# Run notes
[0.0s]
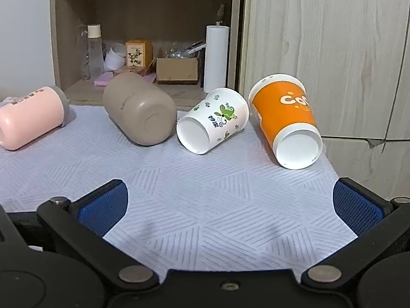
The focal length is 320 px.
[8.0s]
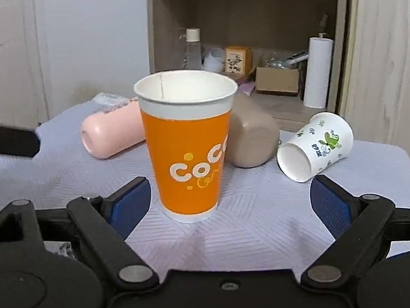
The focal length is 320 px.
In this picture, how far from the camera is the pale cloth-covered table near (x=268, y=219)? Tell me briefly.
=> 31 centimetres from the camera.
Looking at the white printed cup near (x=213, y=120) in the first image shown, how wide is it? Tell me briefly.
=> Roughly 6 centimetres.
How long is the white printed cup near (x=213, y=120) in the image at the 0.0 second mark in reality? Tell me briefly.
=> close to 10 centimetres
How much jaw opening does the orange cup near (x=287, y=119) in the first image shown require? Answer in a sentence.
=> That'd be about 7 centimetres.
